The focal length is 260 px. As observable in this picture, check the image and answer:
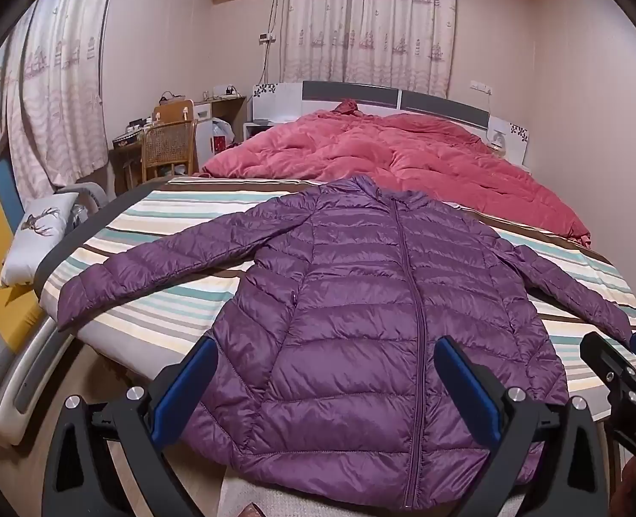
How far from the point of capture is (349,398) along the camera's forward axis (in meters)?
0.164

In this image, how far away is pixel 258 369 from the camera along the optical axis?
18.5 centimetres

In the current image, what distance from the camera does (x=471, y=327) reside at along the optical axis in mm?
212

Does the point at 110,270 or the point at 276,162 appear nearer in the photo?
the point at 110,270

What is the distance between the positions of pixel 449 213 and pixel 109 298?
2.034 ft

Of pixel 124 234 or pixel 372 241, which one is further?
pixel 124 234

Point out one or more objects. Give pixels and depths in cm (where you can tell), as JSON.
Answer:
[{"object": "deer-print pillow", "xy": [34, 236]}, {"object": "wooden chair", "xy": [169, 148], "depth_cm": 133.5}, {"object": "striped bed sheet", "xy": [184, 288], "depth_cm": 32.4}, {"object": "headboard", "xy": [350, 93], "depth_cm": 213.1}, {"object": "crumpled red duvet", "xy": [392, 159], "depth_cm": 92.8}]

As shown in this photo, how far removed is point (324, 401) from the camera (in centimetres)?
16.4

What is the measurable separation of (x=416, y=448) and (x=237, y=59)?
327.9 cm

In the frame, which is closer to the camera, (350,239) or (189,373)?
(189,373)

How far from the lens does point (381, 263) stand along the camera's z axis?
0.288m

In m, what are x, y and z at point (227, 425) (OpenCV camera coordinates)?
(-0.073, 0.132, 0.167)

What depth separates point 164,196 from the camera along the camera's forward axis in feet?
1.981

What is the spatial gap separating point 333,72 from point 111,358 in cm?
269.9

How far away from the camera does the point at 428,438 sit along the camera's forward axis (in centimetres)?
13.9

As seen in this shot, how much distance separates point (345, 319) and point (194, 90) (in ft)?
10.084

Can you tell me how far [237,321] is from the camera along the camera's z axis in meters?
0.213

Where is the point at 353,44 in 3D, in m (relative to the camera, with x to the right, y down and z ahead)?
(0.320, -2.055, 1.847)
